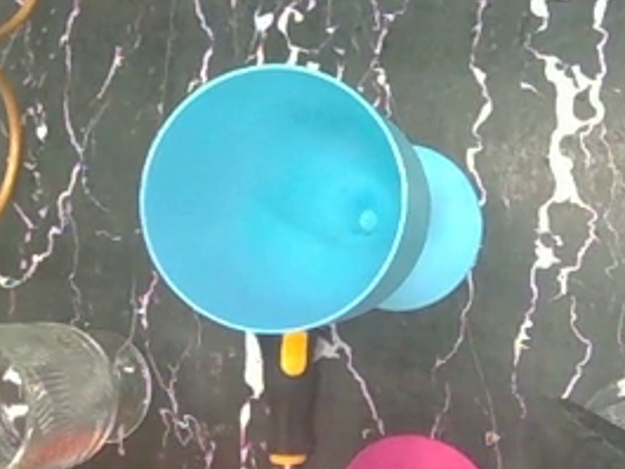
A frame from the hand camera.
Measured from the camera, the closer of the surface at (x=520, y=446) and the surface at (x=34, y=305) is the surface at (x=520, y=446).
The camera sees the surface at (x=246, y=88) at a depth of 32.0 centimetres.
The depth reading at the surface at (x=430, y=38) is 46.6 centimetres.
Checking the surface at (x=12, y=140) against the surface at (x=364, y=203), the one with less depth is the surface at (x=364, y=203).
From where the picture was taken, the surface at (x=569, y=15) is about 44.8 centimetres away.
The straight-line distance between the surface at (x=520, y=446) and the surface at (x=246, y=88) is 21.6 centimetres.
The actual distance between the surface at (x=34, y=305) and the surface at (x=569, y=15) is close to 29.5 centimetres.
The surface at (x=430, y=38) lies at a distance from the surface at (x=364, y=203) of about 10.3 centimetres.
